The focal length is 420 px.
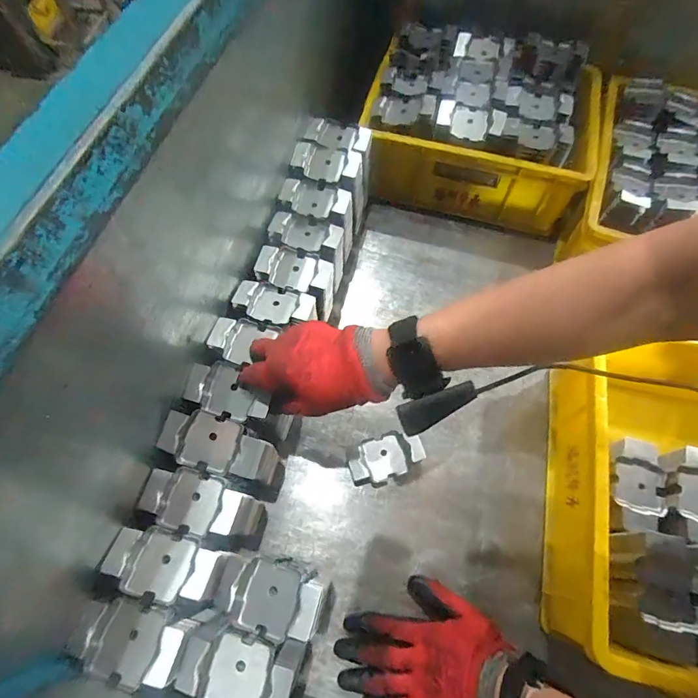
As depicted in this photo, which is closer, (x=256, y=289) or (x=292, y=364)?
(x=292, y=364)

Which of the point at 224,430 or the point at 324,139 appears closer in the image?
the point at 224,430

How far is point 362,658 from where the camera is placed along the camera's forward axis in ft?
1.419

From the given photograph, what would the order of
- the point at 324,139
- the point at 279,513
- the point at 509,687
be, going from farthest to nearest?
the point at 324,139
the point at 279,513
the point at 509,687

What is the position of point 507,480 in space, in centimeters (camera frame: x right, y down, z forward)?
(19.8, 16.4, 52.8)

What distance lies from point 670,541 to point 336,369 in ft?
1.207

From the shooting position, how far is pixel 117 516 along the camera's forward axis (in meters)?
0.385

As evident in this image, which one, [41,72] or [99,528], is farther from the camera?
[41,72]

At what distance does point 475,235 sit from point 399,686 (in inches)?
23.74

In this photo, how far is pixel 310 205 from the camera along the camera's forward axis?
547mm

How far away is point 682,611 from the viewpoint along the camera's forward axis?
15.26 inches

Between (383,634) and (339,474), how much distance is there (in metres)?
0.172

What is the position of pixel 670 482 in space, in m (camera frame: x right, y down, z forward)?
(0.361, 0.150, 0.475)

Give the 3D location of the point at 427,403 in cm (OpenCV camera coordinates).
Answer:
(6.8, 4.7, 36.5)

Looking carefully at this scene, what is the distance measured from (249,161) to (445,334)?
1.383ft

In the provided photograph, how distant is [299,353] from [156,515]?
0.203m

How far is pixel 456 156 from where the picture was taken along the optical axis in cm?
59.7

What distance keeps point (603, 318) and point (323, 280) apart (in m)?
0.300

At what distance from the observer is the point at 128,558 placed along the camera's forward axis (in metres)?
0.368

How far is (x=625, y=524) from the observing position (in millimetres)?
453

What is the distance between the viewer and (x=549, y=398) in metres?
0.546

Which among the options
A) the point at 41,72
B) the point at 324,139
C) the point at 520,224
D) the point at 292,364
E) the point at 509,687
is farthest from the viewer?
the point at 41,72

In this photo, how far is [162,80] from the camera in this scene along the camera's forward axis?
0.799ft
